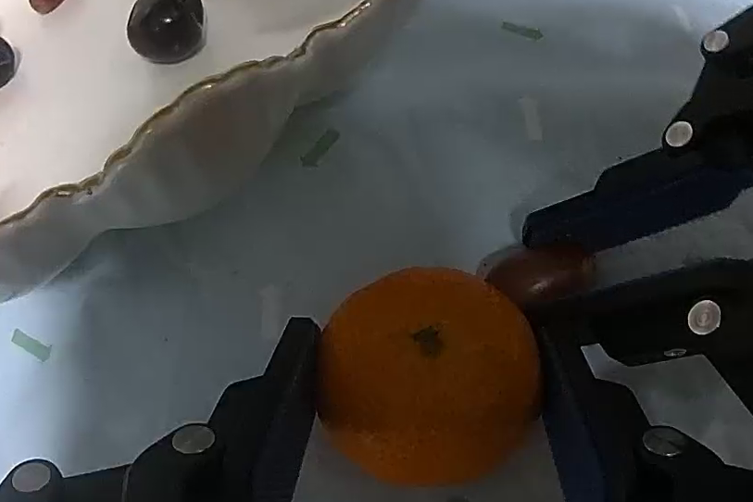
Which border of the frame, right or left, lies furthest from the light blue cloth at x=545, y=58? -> left
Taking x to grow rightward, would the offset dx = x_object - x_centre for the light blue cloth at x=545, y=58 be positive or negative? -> positive
